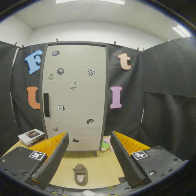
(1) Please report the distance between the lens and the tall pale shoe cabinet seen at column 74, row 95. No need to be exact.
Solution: ~18 in.
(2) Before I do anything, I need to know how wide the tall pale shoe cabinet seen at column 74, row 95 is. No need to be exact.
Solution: ~13 in.
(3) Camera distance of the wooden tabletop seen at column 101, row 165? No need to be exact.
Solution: ~19 in.
